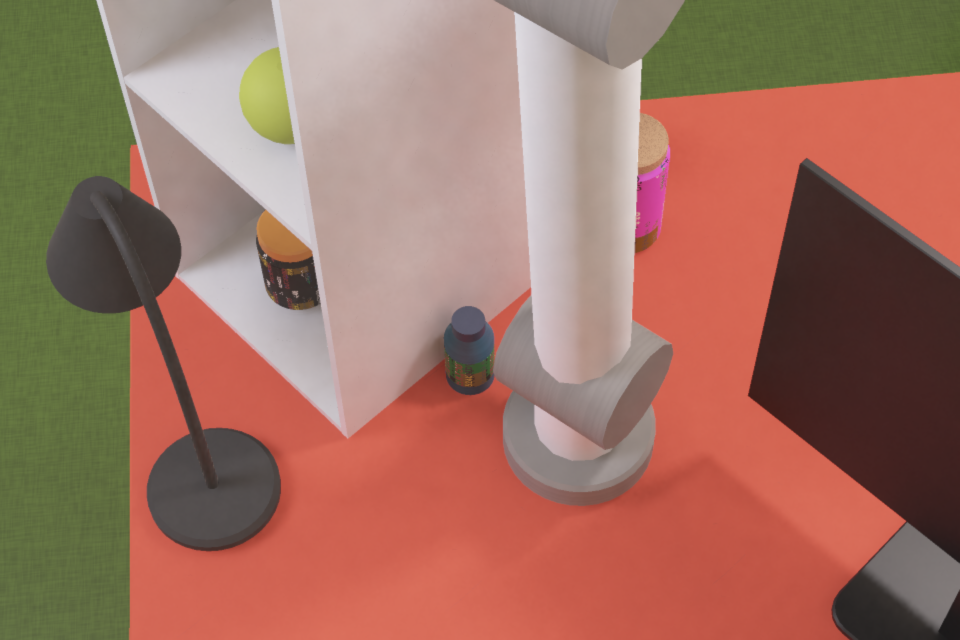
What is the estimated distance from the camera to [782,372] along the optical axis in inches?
59.03

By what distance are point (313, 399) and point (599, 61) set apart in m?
0.643

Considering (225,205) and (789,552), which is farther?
(225,205)

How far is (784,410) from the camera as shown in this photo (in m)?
1.538

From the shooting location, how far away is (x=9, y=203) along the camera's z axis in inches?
107.99

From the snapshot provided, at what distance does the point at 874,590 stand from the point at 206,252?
2.284 feet

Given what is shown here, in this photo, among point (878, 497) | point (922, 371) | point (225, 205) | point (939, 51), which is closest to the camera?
point (922, 371)

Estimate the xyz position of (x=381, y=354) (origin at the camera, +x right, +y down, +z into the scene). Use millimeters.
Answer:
(-86, 30, 1585)

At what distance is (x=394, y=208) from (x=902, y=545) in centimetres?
53.5

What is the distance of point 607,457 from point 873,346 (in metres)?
0.305

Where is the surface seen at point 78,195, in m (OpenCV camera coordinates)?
(-0.316, -0.098, 1.430)

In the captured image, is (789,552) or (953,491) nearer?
(953,491)

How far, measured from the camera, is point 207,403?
1.667m

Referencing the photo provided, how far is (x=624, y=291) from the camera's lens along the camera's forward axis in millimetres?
1373

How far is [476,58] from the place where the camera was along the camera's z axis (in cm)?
138.0

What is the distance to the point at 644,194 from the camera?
1.663 meters

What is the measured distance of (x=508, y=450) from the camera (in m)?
1.604

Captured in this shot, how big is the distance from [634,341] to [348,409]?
0.281m

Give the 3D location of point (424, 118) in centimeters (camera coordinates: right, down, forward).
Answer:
(-4.2, -15.3, 138.0)

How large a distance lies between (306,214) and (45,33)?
1.707 meters

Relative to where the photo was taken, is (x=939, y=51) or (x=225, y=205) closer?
(x=225, y=205)

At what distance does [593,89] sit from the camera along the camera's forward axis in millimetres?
1125

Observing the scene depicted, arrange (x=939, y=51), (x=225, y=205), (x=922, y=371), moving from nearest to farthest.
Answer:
(x=922, y=371) < (x=225, y=205) < (x=939, y=51)
